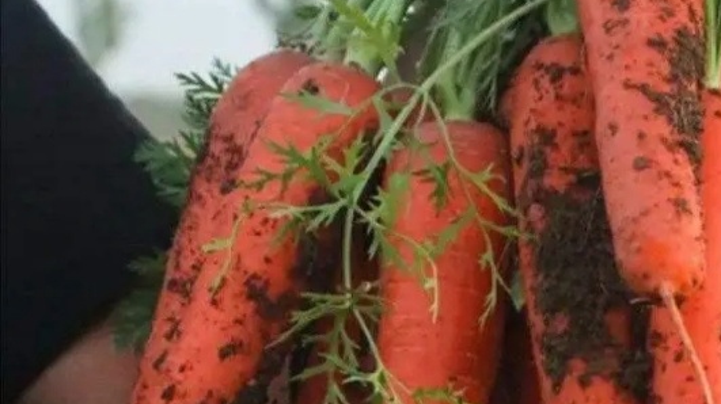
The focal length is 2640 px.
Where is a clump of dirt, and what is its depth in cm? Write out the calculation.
Position in the image: (577, 279)
Edges: (547, 130), (599, 374)
Apparent span = √((599 - 547)² + (374 - 130)²) = 249 px
Real span ≈ 7.0 cm
Depth = focal length × real span / apparent span = 2640 × 7.0 / 249 = 74.2 cm
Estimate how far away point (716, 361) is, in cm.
74.0
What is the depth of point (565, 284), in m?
0.735
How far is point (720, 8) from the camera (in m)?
0.780
